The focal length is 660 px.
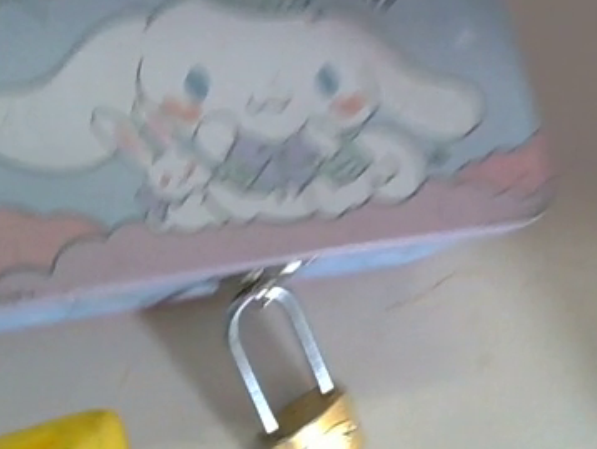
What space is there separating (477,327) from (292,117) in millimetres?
133

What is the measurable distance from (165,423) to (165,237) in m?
0.086

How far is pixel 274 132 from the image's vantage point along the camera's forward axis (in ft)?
0.542

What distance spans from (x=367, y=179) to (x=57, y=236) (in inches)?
2.97

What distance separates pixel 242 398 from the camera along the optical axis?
22.1 centimetres

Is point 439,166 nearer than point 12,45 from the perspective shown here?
No

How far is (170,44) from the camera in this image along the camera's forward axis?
0.162 metres

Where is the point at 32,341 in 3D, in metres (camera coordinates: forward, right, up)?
(0.205, -0.079, -0.035)

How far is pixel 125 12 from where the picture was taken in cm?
16.0

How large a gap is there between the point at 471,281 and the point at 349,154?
0.113 m

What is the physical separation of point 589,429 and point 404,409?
86 millimetres

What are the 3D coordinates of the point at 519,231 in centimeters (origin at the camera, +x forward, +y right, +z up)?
(27.5, 9.5, -0.3)

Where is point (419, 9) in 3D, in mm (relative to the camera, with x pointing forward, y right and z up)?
(190, 36, 64)

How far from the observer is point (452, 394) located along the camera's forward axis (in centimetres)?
24.6

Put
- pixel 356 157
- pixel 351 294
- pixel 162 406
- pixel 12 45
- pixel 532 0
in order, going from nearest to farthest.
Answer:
pixel 12 45 → pixel 356 157 → pixel 162 406 → pixel 351 294 → pixel 532 0

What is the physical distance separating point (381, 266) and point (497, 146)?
3.05 inches

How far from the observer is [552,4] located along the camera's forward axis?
31.7 cm

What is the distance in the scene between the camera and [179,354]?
0.218 metres

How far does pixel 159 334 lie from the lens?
21.7 cm

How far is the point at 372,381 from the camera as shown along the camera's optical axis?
23.6cm

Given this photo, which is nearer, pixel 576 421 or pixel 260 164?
pixel 260 164

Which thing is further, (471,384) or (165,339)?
(471,384)

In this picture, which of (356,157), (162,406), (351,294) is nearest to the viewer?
(356,157)
